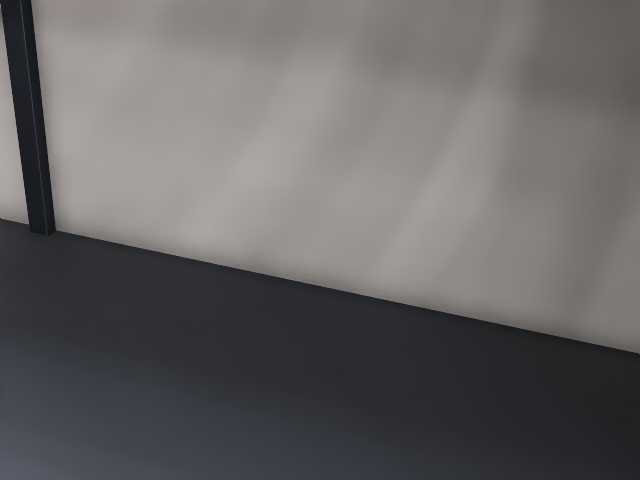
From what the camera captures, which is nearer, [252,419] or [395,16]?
[252,419]

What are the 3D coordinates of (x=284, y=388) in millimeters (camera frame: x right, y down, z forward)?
(-38, 159, 642)

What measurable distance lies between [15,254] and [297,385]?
1.492ft

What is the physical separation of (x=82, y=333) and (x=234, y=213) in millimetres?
248

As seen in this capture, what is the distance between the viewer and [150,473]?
0.53 m

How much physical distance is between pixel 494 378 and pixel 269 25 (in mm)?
486

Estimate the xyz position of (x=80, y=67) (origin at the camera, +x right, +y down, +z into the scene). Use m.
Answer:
(-0.310, -0.223, 0.778)

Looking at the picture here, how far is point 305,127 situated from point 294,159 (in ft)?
0.15

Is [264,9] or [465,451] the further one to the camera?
[264,9]

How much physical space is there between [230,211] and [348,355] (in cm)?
26.0

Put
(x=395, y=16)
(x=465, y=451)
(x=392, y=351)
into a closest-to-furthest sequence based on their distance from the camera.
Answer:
(x=465, y=451)
(x=395, y=16)
(x=392, y=351)

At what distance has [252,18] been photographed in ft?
2.30

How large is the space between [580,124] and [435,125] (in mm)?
159

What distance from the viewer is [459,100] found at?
27.06 inches

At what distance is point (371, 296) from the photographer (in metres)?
0.82

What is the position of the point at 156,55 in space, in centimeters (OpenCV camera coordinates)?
(-20.3, -22.9, 74.7)

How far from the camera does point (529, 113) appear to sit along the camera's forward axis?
0.68 meters

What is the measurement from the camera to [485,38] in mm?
653

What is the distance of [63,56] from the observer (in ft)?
2.55

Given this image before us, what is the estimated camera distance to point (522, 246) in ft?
2.44

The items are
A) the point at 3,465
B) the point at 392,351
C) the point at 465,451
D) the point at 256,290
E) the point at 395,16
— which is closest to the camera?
the point at 3,465

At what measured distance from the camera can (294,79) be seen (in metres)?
0.72
